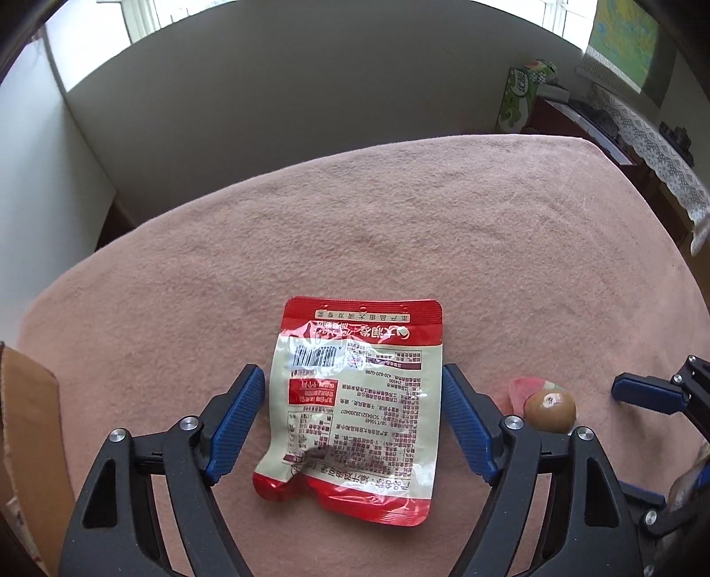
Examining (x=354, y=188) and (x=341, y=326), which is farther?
(x=354, y=188)

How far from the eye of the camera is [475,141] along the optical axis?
0.199 meters

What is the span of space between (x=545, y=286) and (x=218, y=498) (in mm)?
197

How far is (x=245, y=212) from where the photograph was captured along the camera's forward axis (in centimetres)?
16.2

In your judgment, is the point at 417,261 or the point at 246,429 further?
the point at 417,261

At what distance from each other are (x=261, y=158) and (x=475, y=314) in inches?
24.21

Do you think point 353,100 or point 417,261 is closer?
point 417,261

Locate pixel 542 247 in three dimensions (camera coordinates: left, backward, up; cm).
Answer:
(-12.3, -14.1, 3.0)

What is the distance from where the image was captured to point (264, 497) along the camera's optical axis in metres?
0.080

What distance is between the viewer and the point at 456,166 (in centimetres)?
17.9

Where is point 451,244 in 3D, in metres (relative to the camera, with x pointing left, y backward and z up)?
(-0.056, -0.143, 0.028)

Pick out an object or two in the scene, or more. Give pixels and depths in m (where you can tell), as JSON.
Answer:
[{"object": "brown egg-shaped snack", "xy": [550, 410], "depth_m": 0.089}, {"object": "pink cloth", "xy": [400, 221], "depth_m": 0.152}, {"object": "lace cover", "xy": [656, 146]}, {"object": "cardboard box", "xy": [26, 422]}, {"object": "green carton", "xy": [519, 95], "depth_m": 0.506}]

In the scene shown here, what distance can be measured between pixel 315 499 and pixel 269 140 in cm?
64.5

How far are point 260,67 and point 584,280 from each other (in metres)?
0.601

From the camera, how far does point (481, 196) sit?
0.533ft

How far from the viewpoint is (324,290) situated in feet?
0.432

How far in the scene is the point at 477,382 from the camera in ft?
0.348

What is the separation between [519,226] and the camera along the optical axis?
14.9 centimetres
